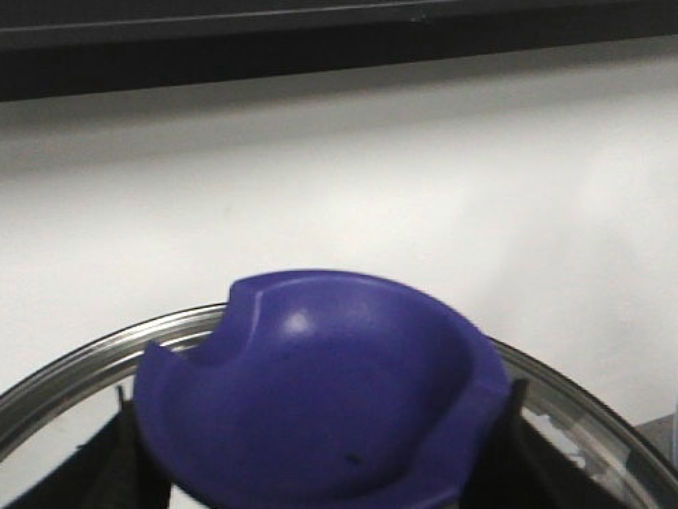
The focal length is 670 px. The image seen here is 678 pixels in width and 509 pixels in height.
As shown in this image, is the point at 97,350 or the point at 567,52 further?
the point at 567,52

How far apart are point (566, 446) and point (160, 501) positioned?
0.066 m

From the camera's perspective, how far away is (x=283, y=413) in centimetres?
11.8

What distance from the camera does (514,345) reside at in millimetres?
438

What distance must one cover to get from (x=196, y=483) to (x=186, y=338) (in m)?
0.100

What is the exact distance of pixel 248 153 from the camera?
319 mm

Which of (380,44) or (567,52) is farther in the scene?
(567,52)

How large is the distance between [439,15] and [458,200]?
136mm

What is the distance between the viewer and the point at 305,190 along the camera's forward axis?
337mm

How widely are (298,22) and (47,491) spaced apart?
0.190 meters

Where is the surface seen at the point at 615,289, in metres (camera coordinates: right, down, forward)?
(0.183, 0.023, 0.454)

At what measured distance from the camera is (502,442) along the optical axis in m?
0.108

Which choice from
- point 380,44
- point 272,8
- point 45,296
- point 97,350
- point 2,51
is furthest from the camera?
point 45,296

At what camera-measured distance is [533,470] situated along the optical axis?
0.101m

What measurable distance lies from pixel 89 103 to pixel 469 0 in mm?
160

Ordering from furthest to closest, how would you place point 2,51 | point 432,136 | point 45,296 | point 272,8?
point 432,136
point 45,296
point 272,8
point 2,51

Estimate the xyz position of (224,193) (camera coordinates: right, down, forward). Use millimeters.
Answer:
(-55, -29, 321)

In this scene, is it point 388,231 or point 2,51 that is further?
point 388,231

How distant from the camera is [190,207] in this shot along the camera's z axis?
317 mm

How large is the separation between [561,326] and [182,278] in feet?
0.837

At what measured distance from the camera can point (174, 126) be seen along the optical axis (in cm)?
30.0

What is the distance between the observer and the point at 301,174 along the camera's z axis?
333 millimetres

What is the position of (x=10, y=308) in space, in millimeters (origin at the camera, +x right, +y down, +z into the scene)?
(-147, 24, 300)
